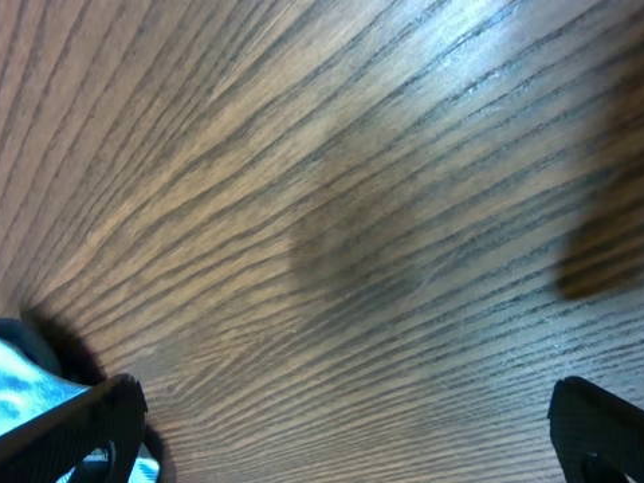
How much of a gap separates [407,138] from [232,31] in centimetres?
5.5

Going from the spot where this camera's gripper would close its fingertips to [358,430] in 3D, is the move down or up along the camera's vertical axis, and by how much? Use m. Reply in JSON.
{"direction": "down", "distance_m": 0.036}

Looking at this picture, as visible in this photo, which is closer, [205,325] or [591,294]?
[591,294]

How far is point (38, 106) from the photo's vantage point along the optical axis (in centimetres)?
16.4

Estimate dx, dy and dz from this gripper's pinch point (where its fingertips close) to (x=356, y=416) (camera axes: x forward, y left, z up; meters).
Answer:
(0.066, -0.008, -0.030)

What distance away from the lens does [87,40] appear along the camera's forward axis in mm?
140

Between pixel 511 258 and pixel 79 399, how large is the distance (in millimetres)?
99

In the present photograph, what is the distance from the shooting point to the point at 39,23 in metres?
0.146

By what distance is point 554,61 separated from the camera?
0.286 feet

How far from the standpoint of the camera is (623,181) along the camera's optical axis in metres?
0.091

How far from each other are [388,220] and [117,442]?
0.265 feet

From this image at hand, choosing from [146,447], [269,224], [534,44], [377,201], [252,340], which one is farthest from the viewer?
[146,447]

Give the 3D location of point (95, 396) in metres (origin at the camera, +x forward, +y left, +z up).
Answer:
(0.082, 0.041, -0.028)

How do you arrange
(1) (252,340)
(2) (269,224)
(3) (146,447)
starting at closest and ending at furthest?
(2) (269,224), (1) (252,340), (3) (146,447)

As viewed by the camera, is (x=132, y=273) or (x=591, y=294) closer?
(x=591, y=294)

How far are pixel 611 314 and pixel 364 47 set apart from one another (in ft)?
0.294

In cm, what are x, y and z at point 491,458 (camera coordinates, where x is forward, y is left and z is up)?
(14.0, -5.6, -7.2)

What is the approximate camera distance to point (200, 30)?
0.121 m

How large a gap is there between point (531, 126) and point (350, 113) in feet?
0.144

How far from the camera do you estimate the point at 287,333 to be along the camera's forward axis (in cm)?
15.7

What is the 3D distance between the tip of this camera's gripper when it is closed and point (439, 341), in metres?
0.047

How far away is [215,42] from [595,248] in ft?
0.366

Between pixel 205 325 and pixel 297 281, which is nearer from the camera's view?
pixel 297 281

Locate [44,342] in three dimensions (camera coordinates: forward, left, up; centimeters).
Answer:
(23.5, 14.5, -5.3)

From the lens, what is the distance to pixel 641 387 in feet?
0.354

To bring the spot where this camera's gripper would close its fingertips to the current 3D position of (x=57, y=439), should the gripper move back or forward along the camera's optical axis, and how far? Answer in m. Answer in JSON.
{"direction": "back", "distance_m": 0.024}

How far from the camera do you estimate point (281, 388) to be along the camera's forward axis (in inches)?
6.78
